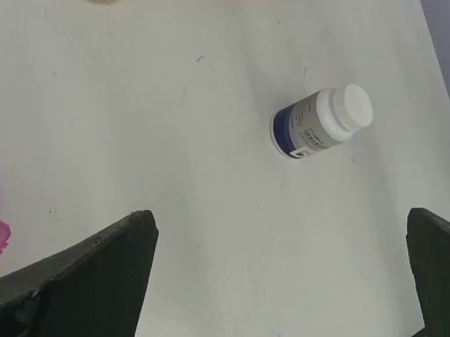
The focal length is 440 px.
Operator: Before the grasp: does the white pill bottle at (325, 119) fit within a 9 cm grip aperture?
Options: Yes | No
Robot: Yes
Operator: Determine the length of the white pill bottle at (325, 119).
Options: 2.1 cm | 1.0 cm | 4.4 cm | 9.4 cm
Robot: 9.4 cm
